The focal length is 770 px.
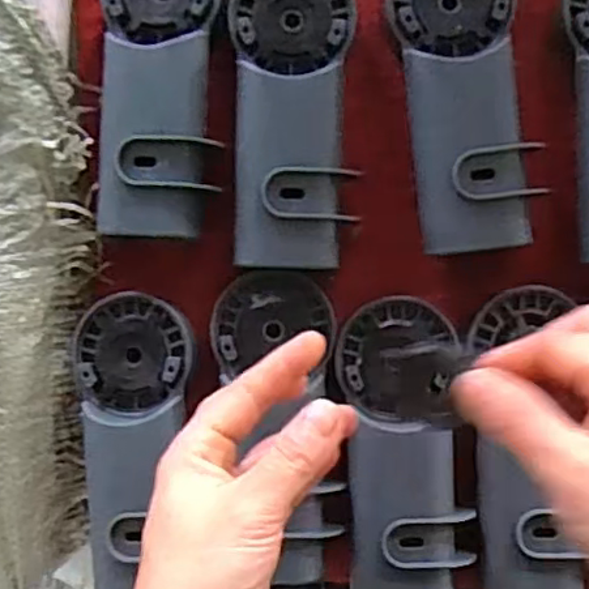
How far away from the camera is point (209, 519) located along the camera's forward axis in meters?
0.277

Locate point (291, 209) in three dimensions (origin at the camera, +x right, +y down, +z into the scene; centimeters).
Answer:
(-0.1, -4.3, 39.5)

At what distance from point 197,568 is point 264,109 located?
0.754 ft

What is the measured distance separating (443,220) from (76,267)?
200mm

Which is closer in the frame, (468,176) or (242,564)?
(242,564)

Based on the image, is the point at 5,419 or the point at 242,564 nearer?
the point at 242,564

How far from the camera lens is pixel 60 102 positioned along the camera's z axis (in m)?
0.411

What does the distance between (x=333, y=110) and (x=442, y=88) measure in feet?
0.180

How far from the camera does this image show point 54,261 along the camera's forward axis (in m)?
0.416

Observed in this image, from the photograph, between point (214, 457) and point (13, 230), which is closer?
point (214, 457)

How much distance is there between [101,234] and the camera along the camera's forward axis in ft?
1.338

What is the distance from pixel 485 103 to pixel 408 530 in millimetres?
219

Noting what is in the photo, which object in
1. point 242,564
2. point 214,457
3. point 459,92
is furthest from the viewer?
point 459,92

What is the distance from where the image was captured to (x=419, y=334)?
1.331ft

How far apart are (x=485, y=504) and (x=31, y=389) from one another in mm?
249

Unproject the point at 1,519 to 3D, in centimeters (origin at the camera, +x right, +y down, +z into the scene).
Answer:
(-15.8, 12.2, 40.6)

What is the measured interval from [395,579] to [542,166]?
0.231 metres

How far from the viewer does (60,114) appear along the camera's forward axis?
0.410 m

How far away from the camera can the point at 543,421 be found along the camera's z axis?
27.6cm

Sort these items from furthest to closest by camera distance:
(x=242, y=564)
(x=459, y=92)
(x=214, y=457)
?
(x=459, y=92) → (x=214, y=457) → (x=242, y=564)

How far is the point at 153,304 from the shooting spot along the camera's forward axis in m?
0.412

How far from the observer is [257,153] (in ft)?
1.289

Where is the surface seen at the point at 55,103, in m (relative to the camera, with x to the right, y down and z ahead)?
(-0.126, -0.100, 0.409)
